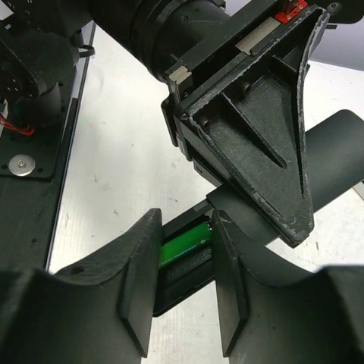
- closest to lens, pixel (278, 321) or the green battery @ (185, 244): pixel (278, 321)
- camera depth of pixel (339, 61): 677mm
- distance between pixel (357, 201) and pixel (304, 264): 156mm
- larger camera distance pixel (357, 201) or pixel (304, 264): pixel (357, 201)
- camera range to pixel (270, 176): 145mm
- distance between the green battery @ (185, 244) and pixel (278, 321): 93mm
